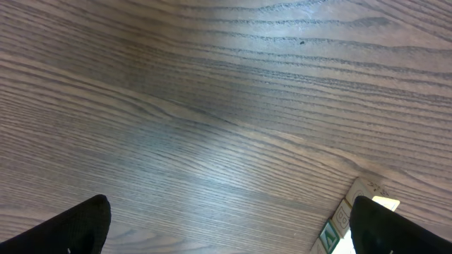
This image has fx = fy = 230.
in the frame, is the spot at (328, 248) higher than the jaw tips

No

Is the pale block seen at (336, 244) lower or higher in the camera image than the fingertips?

Lower

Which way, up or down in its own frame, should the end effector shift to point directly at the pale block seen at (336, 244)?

Down

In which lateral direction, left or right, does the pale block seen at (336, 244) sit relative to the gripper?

Right

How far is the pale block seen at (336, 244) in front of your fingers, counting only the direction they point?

~9.2 cm

